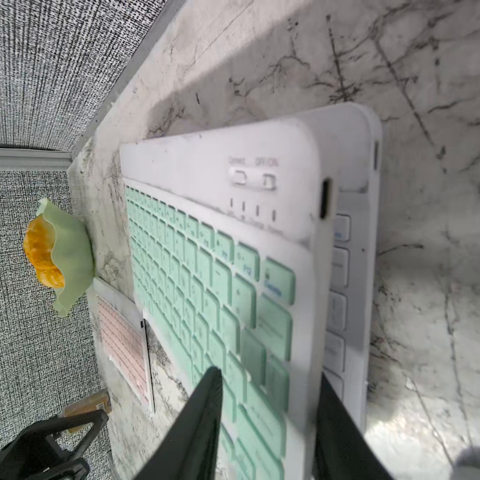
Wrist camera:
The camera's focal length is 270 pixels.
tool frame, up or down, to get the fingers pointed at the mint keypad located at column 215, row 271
Move the gripper up.
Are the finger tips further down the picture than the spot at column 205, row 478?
No.
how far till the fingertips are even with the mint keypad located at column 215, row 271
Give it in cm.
3.2 cm or so.
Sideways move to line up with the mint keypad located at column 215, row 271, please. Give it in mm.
It's 21 mm to the left.
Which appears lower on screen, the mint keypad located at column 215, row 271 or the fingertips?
In the picture, the fingertips appear lower than the mint keypad located at column 215, row 271.
